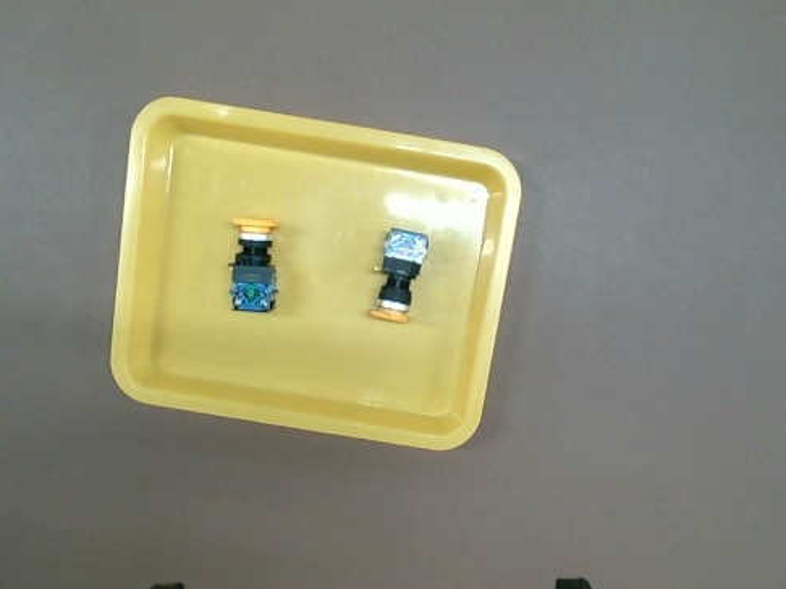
In reality, the yellow tray located at (314, 364) is 33.0 cm wide.
